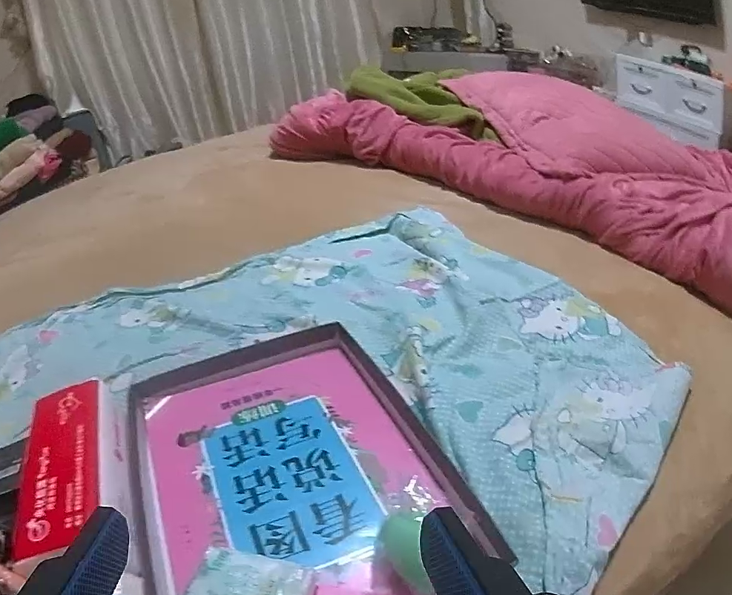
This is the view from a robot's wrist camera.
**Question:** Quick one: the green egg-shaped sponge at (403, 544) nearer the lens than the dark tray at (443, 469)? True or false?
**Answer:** True.

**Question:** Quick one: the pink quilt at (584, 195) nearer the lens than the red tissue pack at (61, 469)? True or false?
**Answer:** False.

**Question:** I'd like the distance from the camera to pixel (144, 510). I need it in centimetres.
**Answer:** That's 29 cm.

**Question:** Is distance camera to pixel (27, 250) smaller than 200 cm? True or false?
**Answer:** True.

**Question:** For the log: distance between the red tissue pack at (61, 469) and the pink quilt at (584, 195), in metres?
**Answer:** Close to 0.78 m.

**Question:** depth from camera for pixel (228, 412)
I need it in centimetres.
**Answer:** 40 cm, roughly.

